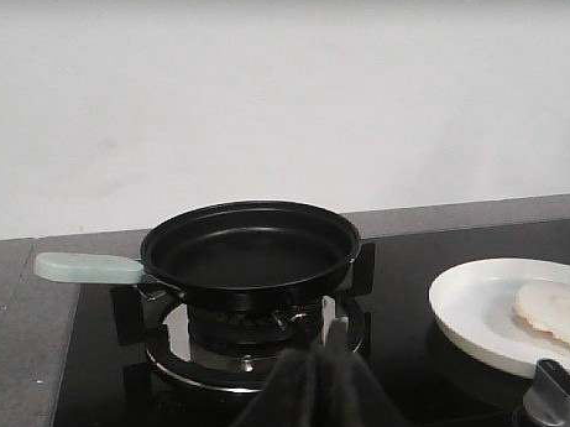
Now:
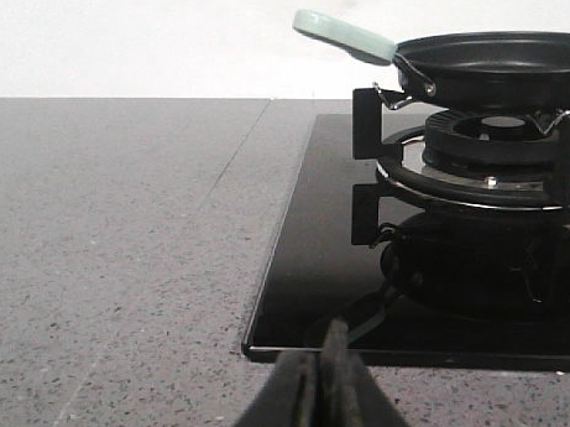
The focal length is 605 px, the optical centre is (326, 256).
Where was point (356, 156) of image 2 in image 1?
[122, 344]
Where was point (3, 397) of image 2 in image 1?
out of view
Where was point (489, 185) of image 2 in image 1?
[246, 365]
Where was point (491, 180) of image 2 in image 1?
[247, 359]
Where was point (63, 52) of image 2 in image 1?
out of view
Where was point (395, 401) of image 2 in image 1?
out of view
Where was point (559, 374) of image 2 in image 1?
out of view
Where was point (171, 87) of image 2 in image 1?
out of view
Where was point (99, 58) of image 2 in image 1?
out of view
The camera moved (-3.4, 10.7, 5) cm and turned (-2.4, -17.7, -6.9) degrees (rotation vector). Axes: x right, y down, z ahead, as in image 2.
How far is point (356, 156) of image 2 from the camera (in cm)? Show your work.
Match in image 1: (122, 344)
Lens distortion: small
Without the rotation = (122, 344) rotated by (2.4, 17.7, 6.9) degrees = (309, 301)
Parallax in y = 301 - 156 = 145 px
Pixels from centre = 301 - 256 = 45 px
Depth = (focal length · move down - pixels from centre · move ahead) / parallax = (605 · 10.7 - 45 · 5) / 145 = (6473.5 - 225) / 145 = 6248.5 / 145 = 43.1 cm
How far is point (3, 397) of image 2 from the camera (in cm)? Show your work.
Match in image 1: out of view, so can't triangulate
Depth ≈ 23.1 cm
